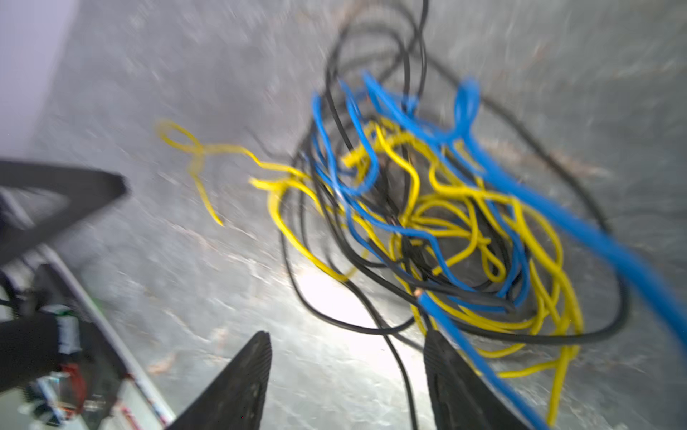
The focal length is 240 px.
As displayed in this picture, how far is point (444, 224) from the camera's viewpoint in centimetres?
14.3

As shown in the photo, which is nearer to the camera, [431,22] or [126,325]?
[431,22]

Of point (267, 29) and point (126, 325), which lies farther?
point (126, 325)

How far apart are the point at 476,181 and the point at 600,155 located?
5.8cm

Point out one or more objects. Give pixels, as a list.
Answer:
- blue cable (478,360)
- black cable (404,374)

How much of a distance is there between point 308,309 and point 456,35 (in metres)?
0.196

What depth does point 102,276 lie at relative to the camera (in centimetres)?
26.3

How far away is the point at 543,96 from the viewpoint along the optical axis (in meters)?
0.133

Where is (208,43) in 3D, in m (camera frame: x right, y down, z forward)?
(-0.133, -0.145, 0.230)

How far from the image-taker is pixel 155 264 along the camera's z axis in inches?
9.20

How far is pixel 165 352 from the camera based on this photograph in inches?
8.70

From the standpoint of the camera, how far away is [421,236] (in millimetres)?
139

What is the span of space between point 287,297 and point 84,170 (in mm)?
129

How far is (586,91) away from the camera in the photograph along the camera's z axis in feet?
0.414

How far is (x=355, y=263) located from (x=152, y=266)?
0.697 feet

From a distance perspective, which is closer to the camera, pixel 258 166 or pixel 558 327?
pixel 558 327

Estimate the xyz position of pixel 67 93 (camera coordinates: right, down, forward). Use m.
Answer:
(-0.372, -0.140, 0.319)

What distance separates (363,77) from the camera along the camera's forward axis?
0.169 m
